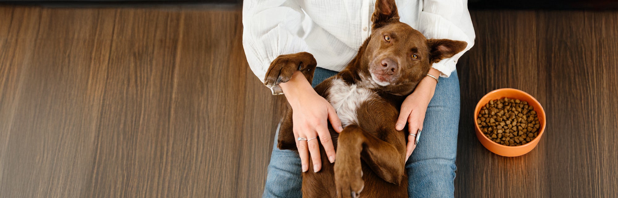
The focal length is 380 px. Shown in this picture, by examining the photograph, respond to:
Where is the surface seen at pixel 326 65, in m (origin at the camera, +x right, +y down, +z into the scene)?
(0.09, -0.17, 1.88)

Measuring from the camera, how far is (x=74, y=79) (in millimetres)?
2518

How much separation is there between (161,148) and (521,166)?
2.14 metres

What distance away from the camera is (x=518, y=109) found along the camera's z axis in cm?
210

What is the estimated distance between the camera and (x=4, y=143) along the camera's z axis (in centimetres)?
239

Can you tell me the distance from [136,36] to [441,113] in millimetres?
2045

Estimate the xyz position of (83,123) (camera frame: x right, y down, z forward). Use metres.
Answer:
(-1.43, 0.16, 2.41)

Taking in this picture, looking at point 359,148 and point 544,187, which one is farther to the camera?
point 544,187

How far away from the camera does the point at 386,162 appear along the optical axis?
1.42m

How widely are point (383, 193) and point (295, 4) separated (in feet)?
3.10

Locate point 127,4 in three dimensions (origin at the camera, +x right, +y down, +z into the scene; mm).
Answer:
(-1290, -672, 2701)

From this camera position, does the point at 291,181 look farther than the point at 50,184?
No

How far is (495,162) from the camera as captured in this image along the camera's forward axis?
7.18 feet

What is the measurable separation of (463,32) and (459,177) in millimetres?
925

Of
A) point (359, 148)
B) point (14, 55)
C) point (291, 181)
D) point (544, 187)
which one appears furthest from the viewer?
point (14, 55)

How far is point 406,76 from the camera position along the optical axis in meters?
1.62

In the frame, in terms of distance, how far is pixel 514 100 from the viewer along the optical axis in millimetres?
2135

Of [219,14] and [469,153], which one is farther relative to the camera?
[219,14]

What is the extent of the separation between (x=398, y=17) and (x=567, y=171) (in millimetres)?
1399

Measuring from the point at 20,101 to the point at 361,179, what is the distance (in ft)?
7.77

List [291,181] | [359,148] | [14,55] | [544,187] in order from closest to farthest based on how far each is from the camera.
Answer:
1. [359,148]
2. [291,181]
3. [544,187]
4. [14,55]

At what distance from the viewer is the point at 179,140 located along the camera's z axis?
2.37m

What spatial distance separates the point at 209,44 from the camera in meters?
2.57
